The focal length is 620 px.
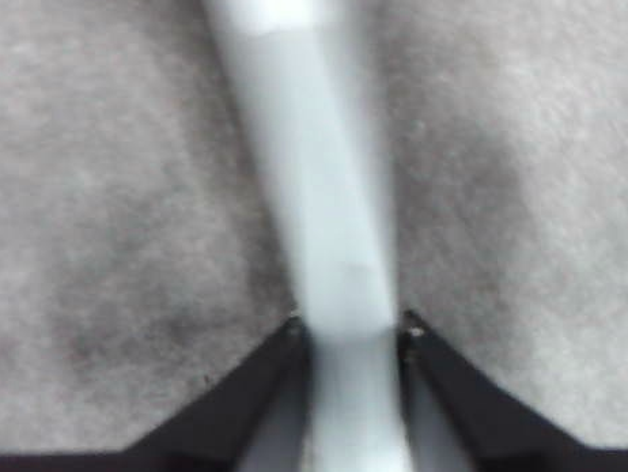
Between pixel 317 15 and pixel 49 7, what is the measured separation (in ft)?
0.187

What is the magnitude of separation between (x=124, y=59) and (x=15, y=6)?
0.025m

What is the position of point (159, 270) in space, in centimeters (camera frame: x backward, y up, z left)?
(-13.5, -0.7, 3.3)

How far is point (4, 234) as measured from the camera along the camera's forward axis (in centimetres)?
13.5

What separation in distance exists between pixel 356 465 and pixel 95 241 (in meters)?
0.071

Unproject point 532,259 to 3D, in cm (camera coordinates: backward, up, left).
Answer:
(-13.5, -0.5, -4.9)

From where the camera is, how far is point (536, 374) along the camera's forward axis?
0.445ft

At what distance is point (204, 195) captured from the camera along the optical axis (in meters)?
0.134

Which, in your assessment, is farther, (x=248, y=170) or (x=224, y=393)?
(x=248, y=170)

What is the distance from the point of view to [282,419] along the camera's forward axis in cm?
10.2

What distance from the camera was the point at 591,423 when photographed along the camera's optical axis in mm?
136

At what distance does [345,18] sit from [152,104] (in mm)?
46

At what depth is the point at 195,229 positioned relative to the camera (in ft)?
0.441

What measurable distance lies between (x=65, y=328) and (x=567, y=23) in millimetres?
128

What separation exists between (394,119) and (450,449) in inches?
2.85

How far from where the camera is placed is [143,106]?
13.4 centimetres

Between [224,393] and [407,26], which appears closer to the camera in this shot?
[224,393]

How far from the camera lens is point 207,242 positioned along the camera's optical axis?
0.441 ft

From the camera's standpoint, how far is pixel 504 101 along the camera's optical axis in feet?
0.443

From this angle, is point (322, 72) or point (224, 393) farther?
point (322, 72)

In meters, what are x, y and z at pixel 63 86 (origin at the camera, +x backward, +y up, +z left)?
(-0.134, 0.032, 0.053)
